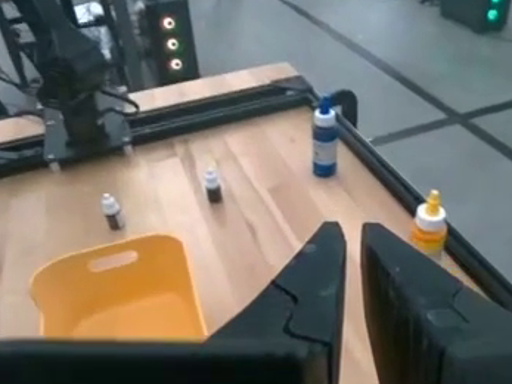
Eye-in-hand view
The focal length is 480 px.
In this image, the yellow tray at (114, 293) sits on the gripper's left.
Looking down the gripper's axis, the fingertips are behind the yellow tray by 0.318 m.
